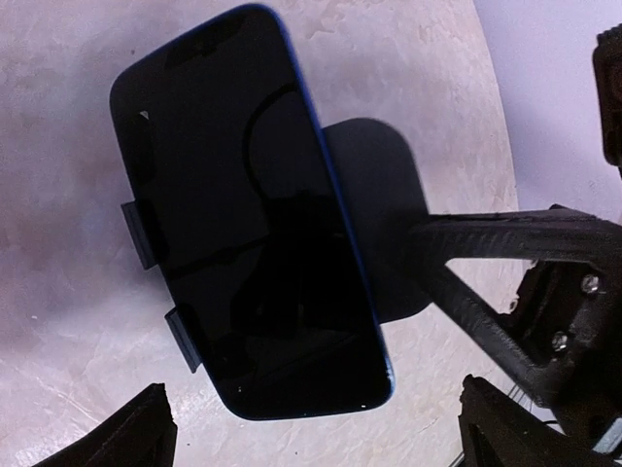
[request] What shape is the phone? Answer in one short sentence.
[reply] It is a long rectangle with rounded corners.
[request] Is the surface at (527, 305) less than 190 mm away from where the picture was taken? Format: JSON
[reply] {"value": true}
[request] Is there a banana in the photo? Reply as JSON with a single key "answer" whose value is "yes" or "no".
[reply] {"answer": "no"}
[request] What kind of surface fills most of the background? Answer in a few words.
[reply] A pale, mottled flat surface
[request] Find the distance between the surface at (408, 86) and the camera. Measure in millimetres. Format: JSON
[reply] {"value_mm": 260}
